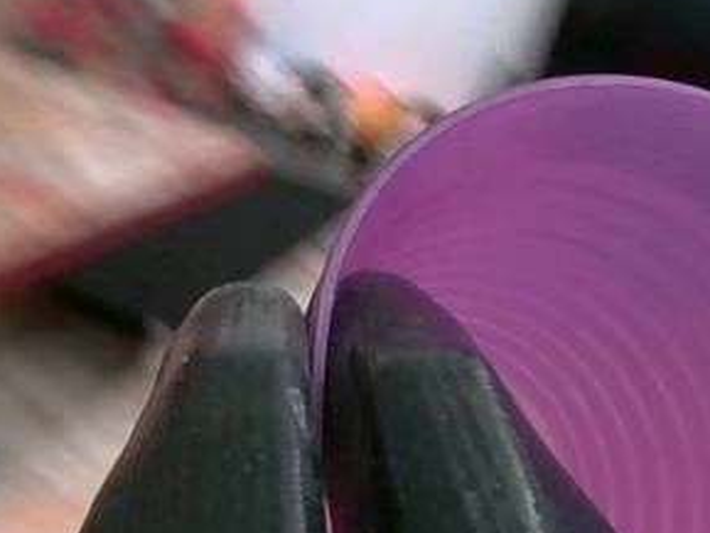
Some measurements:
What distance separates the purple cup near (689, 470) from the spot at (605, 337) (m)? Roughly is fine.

0.02 m.

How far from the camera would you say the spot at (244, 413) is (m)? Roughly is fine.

0.07 m.

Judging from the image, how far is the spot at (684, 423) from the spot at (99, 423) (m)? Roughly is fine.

0.37 m.

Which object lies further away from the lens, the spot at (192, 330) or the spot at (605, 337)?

The spot at (605, 337).

